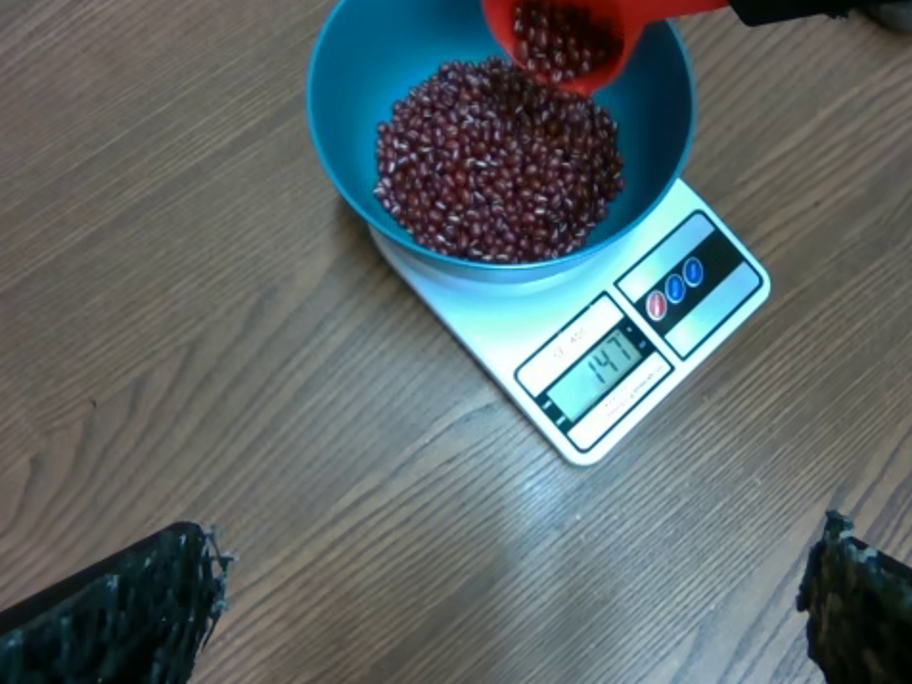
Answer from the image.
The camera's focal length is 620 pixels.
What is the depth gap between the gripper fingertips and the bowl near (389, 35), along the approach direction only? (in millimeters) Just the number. 267
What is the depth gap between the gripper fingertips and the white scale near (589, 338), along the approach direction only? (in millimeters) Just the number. 222
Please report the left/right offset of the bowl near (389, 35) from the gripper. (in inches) left 2.5
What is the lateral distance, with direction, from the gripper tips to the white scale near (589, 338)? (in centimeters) right 3.7
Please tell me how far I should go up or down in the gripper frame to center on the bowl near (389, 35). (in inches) up 2.9
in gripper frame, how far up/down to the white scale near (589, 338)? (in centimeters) down 6.9
